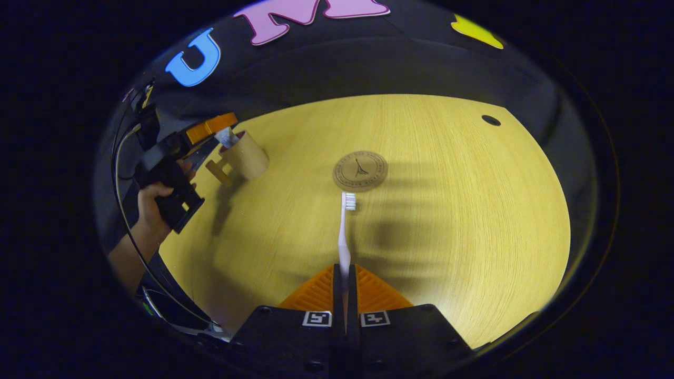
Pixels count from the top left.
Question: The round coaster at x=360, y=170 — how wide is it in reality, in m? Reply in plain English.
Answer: Measured across, the round coaster at x=360, y=170 comes to 0.101 m.

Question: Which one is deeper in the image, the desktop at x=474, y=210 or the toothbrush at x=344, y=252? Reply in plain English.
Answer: In terms of distance to the camera, between the toothbrush at x=344, y=252 and the desktop at x=474, y=210 the larger belongs to the desktop.

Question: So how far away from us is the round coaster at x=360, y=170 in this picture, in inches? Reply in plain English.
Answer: Along the camera's viewing axis, the round coaster at x=360, y=170 is 11.5 in out.

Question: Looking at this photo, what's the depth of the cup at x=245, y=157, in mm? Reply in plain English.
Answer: The z-distance from the camera to the cup at x=245, y=157 is 309 mm.

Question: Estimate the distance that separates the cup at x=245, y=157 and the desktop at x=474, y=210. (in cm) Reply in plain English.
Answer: In the real scene, the cup at x=245, y=157 and the desktop at x=474, y=210 are separated by 43.4 cm, point to point.

